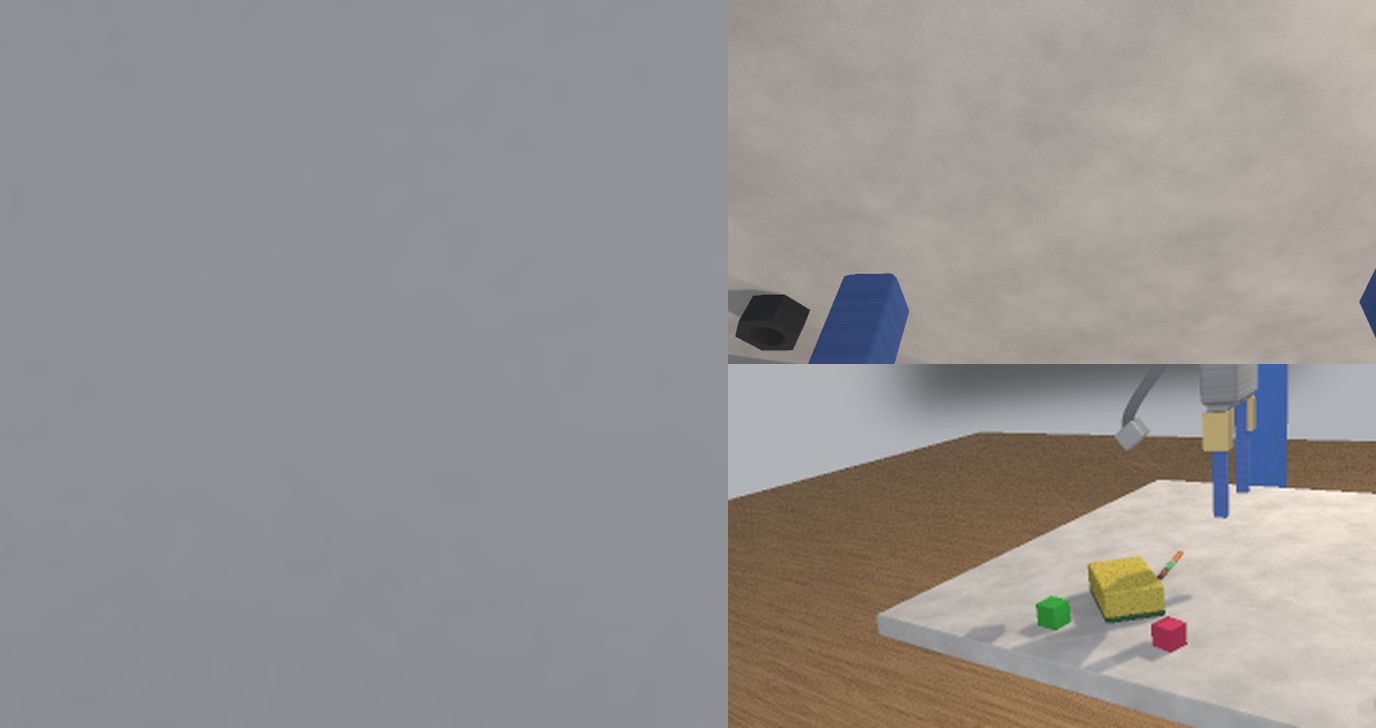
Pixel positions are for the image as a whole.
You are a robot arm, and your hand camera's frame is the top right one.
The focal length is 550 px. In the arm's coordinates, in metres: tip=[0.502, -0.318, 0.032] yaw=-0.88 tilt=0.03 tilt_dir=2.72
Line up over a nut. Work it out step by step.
Nut: at (776, 317)
Where the gripper would land: (1121, 39)
Offset right in the picture ≈ -0.192 m
Offset up in the picture ≈ -0.171 m
Picture right, in the arm's axes = (cos(yaw), sin(yaw)) = (cos(-0.88), sin(-0.88)) = (0.637, -0.771)
Picture up, in the arm's axes = (-sin(yaw), cos(yaw)) = (0.771, 0.637)
Move = offset right * picture right + offset up * picture up = -0.192 * (0.637, -0.771) + (-0.171) * (0.771, 0.637) = (-0.254, 0.039) m
Target = tip + move = (0.502, -0.318) + (-0.254, 0.039) = (0.248, -0.279) m
Distance to move = sqrt((-0.254)^2 + 0.039^2) = 0.257 m
Lined up before the move (within 0.02 m)? 0.257 >= 0.02, so no
